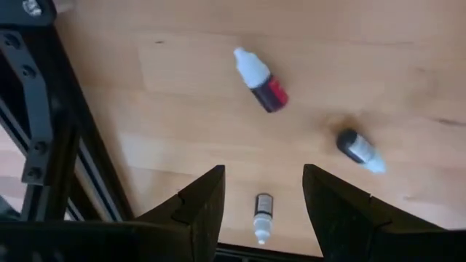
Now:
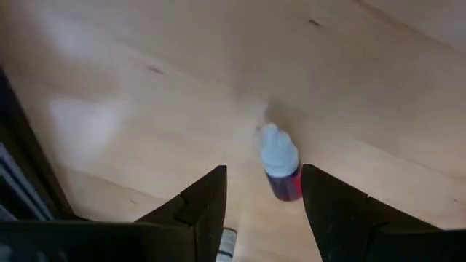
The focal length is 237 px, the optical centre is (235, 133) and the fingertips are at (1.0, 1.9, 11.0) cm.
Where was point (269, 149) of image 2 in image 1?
[242, 64]
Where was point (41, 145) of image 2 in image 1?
[107, 151]
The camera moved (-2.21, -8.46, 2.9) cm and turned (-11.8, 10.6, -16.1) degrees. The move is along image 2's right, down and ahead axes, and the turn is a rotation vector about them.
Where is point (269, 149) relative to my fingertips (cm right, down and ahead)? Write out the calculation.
Same point in image 1: (242, 64)
Lens distortion: small
With the camera's turn undone = (242, 64) rotated by (11.8, -10.6, 16.1) degrees = (225, 6)
Disparity in y = 6 - 149 = -143 px
Pixels from centre = 6 - 133 = -127 px
Depth = (focal length * move down - pixels from centre * move ahead) / disparity = (237 * (-8.46) - (-127) * 2.9) / (-143) = (-2005.02 - (-368.3)) / (-143) = -1636.72 / (-143) = 11.4 cm
Right of the camera = (x - centre x) * depth / focal length = (269 - 235) * 11.4 / 237 = 1.6 cm
Down from the camera = (y - centre y) * depth / focal length = (149 - 133) * 11.4 / 237 = 0.8 cm
Offset = (right, down, depth) - fingertips = (1.6, 0.8, 11.4) - (1.0, 1.9, 11.0) = (0.6, -1.1, 0.4) cm
Would the fingertips close on that exact spot? maybe
